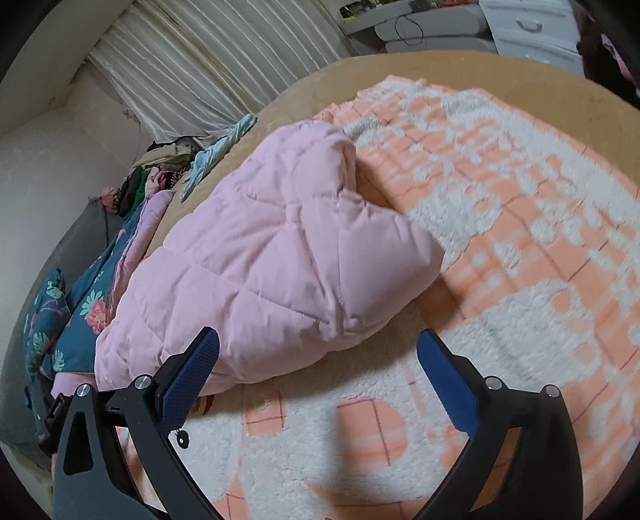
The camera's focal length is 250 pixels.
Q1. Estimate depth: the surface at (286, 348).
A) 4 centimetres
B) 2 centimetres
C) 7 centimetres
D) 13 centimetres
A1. D)

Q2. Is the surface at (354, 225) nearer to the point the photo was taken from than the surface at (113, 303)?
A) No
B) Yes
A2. B)

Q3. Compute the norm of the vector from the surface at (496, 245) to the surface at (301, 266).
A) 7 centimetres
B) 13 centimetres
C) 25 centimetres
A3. B)

